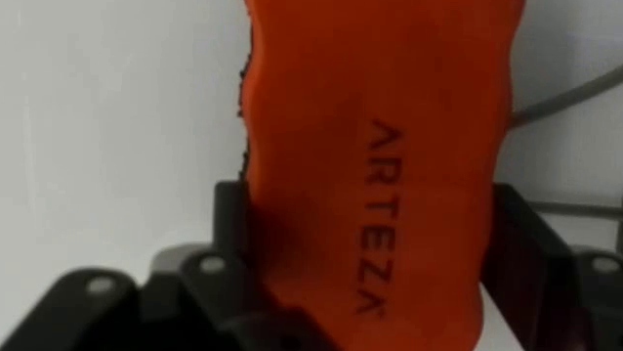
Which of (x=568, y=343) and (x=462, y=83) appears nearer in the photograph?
(x=568, y=343)

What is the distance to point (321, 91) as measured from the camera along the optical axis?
143 millimetres

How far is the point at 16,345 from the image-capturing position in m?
0.098

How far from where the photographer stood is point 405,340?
16.0cm

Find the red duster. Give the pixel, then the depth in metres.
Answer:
(380, 36), 0.141 metres

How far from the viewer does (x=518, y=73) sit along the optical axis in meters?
0.200

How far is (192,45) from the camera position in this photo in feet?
0.621

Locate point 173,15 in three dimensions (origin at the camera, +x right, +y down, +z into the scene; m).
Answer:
(-0.037, -0.043, 0.186)

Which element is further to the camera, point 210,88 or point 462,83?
point 210,88

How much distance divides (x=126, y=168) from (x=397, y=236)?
87mm

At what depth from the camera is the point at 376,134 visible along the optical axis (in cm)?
14.6

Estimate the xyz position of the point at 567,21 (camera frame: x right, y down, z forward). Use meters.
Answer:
(0.067, -0.040, 0.196)

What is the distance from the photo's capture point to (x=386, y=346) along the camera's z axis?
160 millimetres

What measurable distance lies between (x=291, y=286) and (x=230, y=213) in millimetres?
22

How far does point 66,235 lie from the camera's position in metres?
0.208

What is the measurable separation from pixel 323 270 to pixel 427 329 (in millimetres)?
26

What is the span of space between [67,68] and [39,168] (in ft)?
0.104

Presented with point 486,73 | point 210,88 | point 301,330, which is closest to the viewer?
point 301,330
